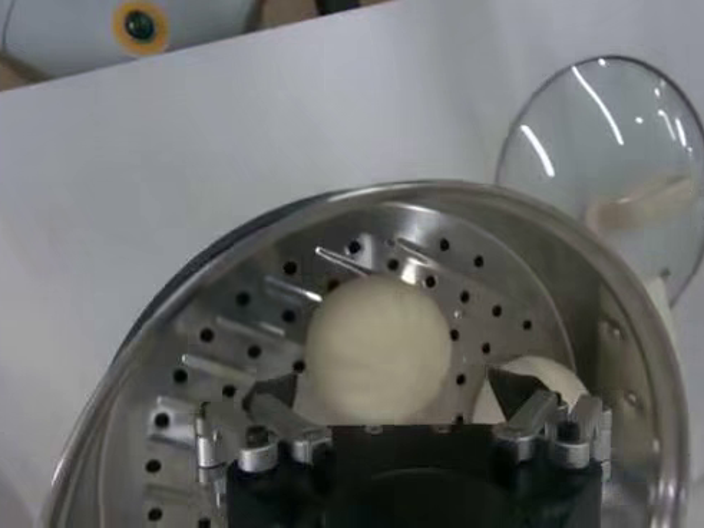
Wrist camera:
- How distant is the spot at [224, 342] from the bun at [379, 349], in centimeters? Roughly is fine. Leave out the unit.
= 8
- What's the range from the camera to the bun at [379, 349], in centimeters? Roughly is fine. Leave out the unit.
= 23
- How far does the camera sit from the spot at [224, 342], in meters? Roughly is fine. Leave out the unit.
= 0.24
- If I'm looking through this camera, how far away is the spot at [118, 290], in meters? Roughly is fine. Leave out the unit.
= 0.36
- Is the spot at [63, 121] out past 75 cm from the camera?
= no
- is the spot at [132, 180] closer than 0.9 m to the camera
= yes
